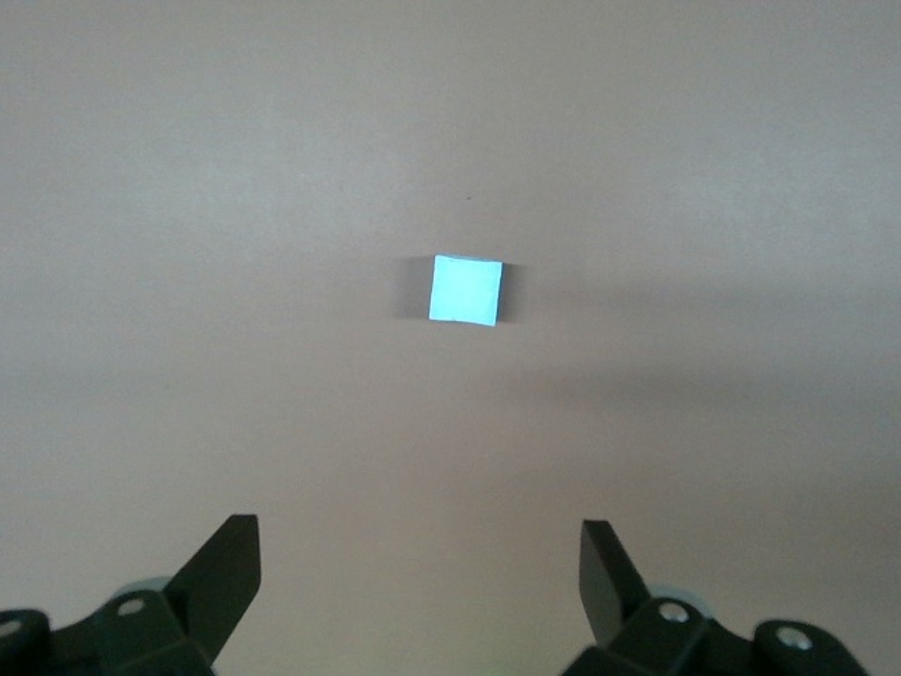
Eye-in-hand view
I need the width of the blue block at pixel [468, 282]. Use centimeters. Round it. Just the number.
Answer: 6
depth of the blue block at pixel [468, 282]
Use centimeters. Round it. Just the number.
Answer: 50
